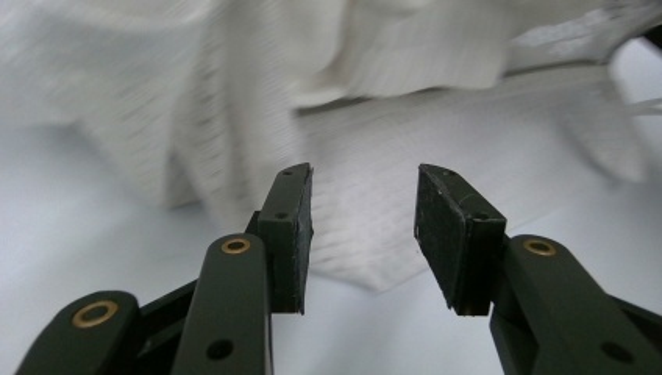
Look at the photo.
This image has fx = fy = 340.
Going by depth from the camera, is the spot at 564,232 the nearer one relative to the spot at 444,321? Return a boolean.
Answer:
false
How far from the spot at 428,242 is the spot at 564,232, in mm? Tell me briefly.
Answer:
Just about 151 millimeters.
How far off is the spot at 508,186 from whoever took this picture, in mm? Answer in a sentence.
Answer:
It's 201 millimeters away.
Let me know the depth of the spot at 430,344. Use mm. Tell me briefly.
Answer:
Maybe 152 millimeters.
How far away from the viewer does the spot at 448,283 sit, in mm? Answer in a sentence.
Answer:
The depth is 82 millimeters.
What distance is the spot at 428,242 from the camera at, in mm? Tell me briefly.
Answer:
Looks like 96 millimeters.
How far off is the spot at 47,207 from whoever took this picture, in mm? Tell me briefly.
Answer:
Approximately 130 millimeters.
Not the pixel distance, the real one: how far is the spot at 448,283 from the spot at 430,344, in mm? Tell me briefly.
Answer:
About 86 millimeters.
